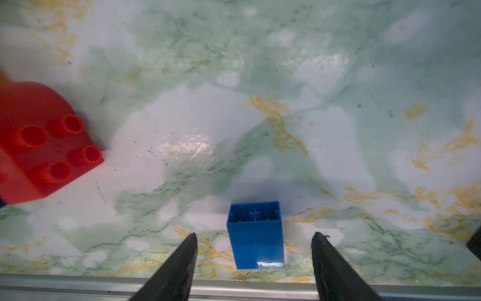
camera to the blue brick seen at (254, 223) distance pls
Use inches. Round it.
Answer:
approx. 4 in
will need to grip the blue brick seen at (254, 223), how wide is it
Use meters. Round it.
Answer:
approx. 0.03 m
